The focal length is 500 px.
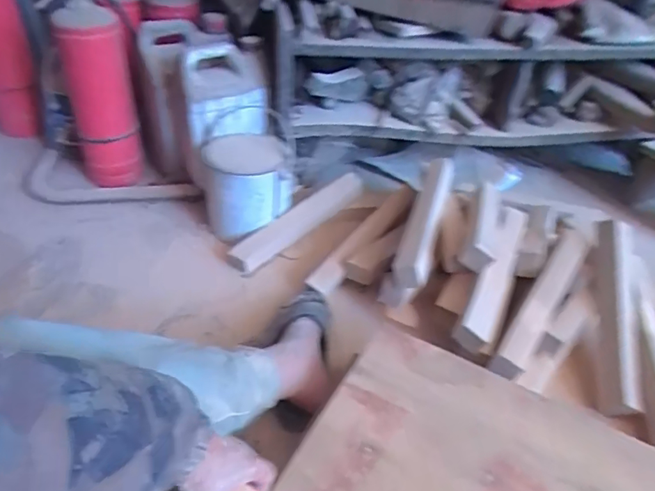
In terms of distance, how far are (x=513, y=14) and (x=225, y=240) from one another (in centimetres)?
74.6

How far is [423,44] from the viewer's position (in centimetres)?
102.3

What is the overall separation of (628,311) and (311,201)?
625 millimetres

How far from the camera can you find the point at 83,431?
0.344m

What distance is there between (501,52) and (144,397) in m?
0.968

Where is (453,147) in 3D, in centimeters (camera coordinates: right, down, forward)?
(29.9, -23.3, 118.7)

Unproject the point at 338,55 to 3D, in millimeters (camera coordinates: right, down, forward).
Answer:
(21, -383, 1011)

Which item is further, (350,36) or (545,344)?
(350,36)

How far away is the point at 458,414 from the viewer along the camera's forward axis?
2.147 feet

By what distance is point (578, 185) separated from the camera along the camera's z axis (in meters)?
1.308

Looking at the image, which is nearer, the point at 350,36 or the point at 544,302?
the point at 544,302

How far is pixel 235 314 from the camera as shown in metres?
0.911

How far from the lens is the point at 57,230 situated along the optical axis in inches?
41.77

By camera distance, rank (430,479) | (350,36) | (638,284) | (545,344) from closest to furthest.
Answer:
(430,479) → (545,344) → (638,284) → (350,36)

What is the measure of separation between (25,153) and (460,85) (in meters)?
1.074

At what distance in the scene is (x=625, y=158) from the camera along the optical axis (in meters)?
1.256

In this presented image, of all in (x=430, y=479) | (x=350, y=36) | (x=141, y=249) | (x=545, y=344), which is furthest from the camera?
(x=141, y=249)

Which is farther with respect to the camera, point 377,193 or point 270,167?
point 377,193

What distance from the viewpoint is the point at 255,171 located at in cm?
98.4

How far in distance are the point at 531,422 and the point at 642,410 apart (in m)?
0.241

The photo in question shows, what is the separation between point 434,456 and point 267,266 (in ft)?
1.780

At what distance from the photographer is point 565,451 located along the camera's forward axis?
1.999ft

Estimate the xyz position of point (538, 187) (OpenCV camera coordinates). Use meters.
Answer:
(0.552, -0.153, 1.307)
